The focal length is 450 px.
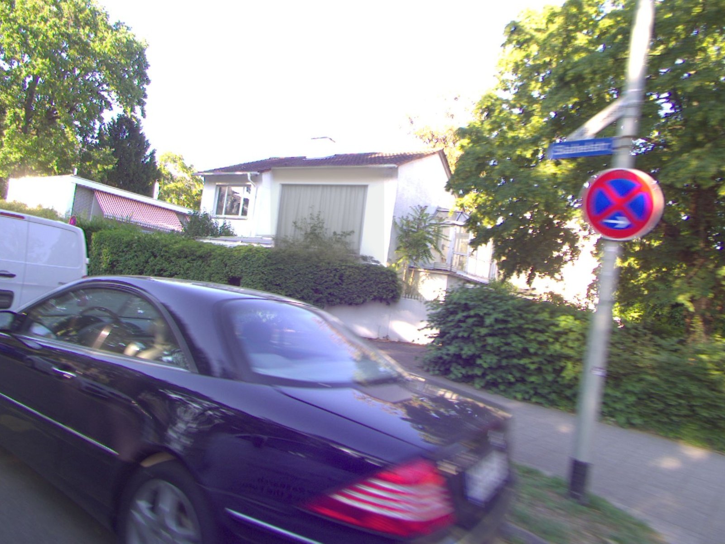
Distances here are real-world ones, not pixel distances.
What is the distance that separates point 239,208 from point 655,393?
20.6 meters

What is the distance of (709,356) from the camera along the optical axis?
732 cm

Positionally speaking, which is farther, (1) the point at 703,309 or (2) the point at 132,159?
(2) the point at 132,159

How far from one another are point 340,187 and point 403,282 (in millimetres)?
5011

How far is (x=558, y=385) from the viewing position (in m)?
8.23

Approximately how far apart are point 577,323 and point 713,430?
2.47m

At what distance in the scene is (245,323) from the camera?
312 centimetres

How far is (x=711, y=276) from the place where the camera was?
8.47 meters

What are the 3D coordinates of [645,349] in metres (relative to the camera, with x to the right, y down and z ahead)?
(4.96, 1.31, 7.97)

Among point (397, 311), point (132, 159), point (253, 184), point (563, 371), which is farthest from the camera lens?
point (132, 159)

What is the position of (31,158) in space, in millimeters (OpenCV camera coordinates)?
(-26732, -8789, 35570)

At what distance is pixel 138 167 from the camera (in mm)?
43906

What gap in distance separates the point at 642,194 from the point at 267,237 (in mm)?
16178

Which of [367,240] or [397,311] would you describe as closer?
[397,311]

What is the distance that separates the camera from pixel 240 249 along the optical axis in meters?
13.6

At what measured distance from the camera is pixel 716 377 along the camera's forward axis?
6857mm

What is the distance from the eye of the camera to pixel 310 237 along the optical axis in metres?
19.5

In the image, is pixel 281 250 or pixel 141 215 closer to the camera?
pixel 281 250

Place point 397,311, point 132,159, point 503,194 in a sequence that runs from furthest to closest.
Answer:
point 132,159 → point 397,311 → point 503,194

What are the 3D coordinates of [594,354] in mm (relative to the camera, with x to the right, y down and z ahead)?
(4206, 1438, 8207)

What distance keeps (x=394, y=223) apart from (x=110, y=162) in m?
32.5

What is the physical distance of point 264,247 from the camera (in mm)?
14744

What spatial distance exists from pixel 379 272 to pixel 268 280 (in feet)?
12.2
